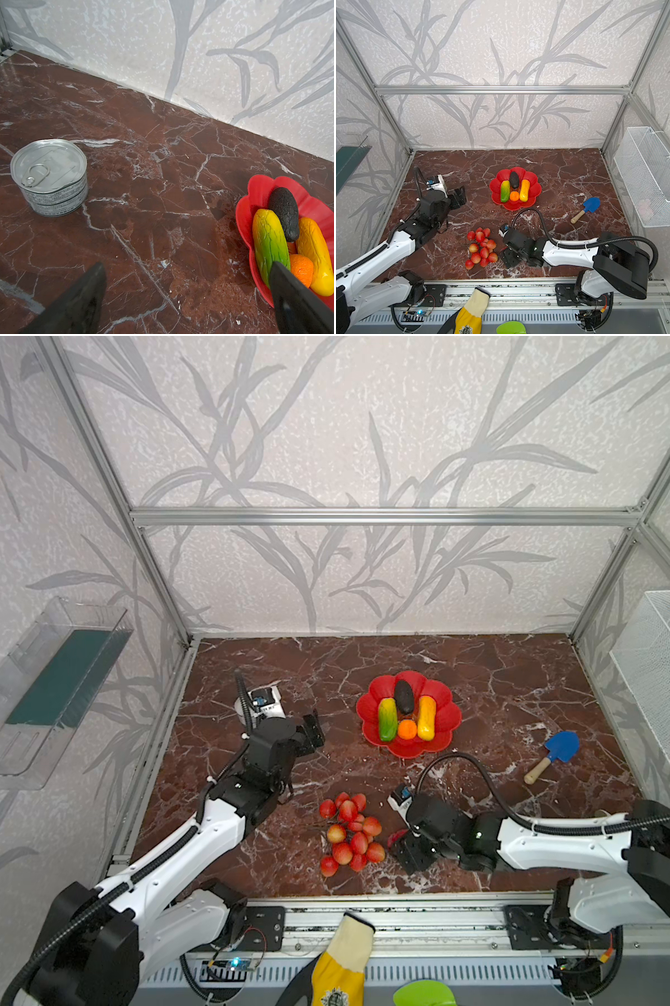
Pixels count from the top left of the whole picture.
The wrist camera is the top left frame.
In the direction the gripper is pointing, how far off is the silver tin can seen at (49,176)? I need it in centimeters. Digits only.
13.3
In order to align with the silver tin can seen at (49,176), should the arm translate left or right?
left
